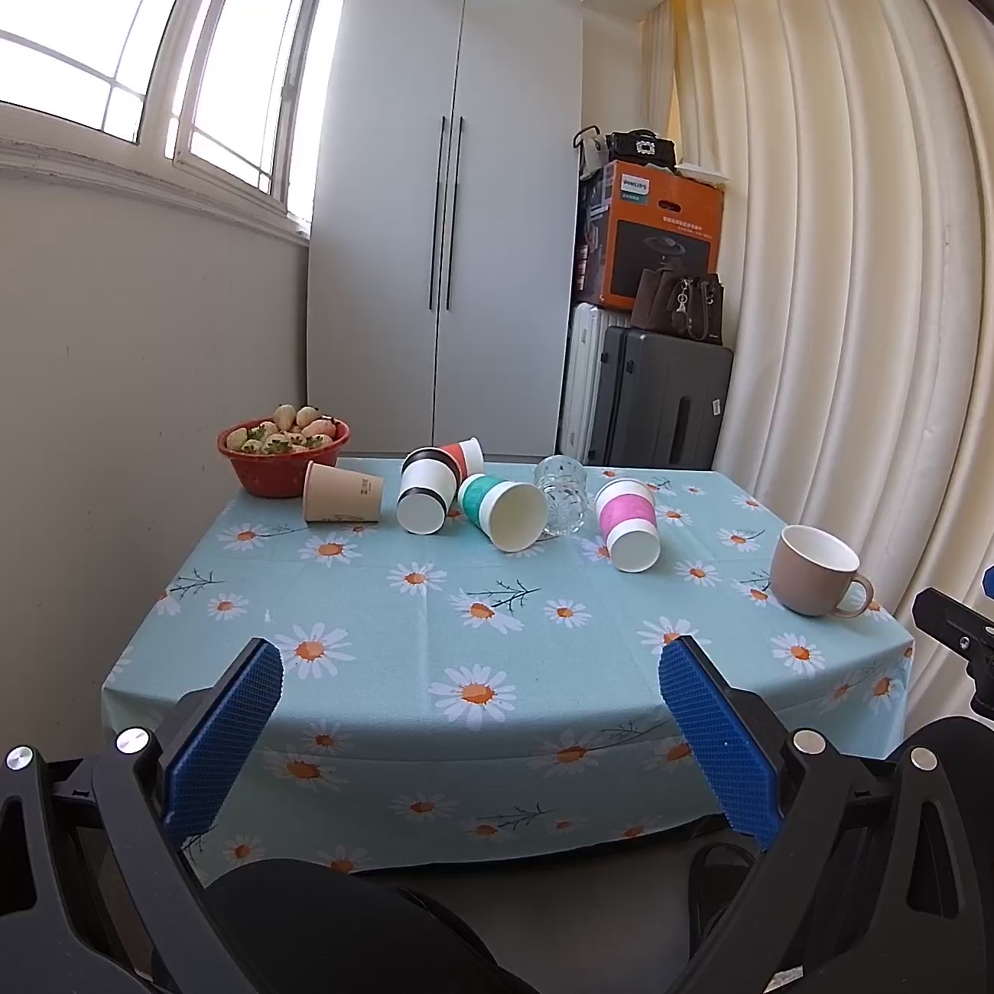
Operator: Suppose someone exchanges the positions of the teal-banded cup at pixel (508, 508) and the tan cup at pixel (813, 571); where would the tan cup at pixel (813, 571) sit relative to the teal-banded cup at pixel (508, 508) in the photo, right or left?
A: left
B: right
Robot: A
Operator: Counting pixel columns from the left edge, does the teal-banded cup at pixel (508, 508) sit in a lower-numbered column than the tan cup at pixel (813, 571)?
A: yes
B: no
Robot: A
